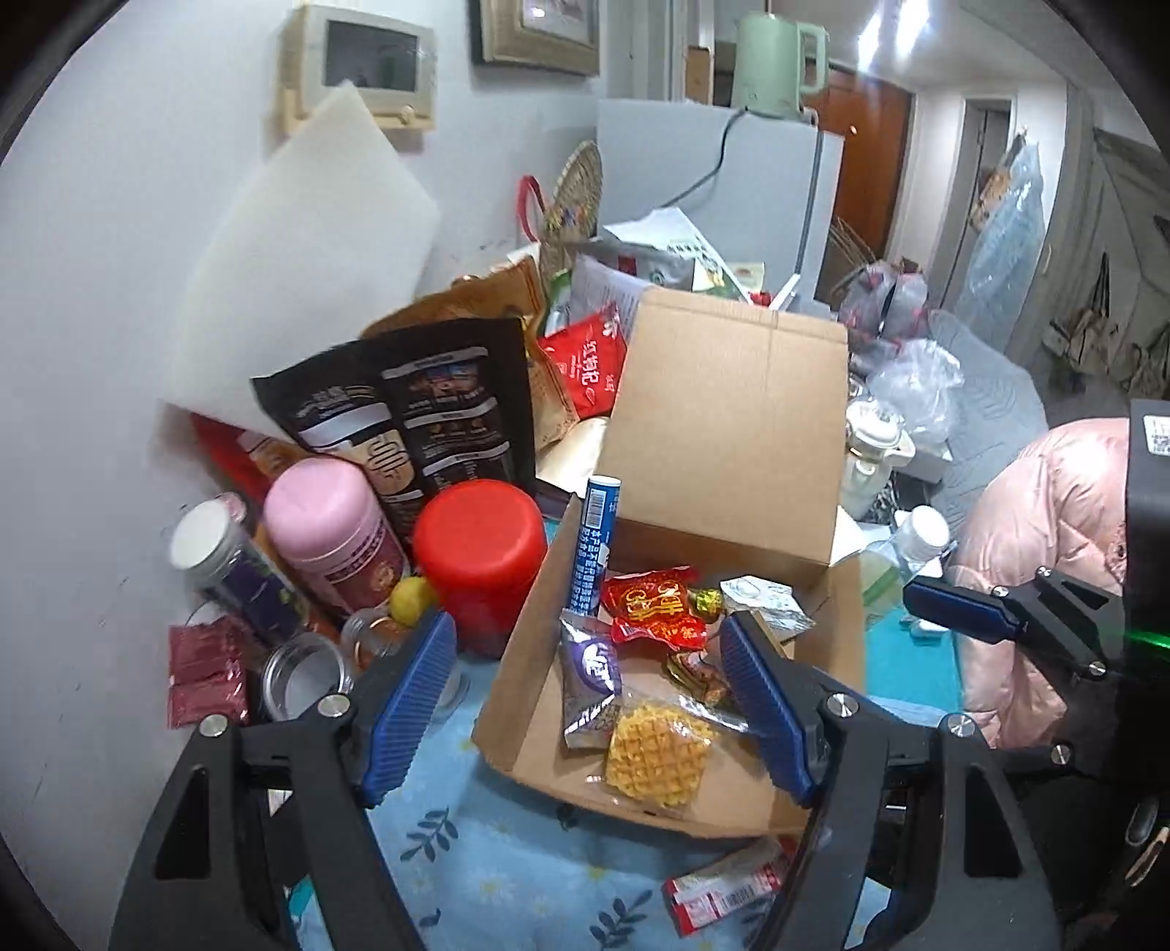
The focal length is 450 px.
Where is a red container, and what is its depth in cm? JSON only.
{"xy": [481, 546], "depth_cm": 30.8}
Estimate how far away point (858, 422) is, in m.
0.418
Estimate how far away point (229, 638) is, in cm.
27.2
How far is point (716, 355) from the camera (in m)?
0.416
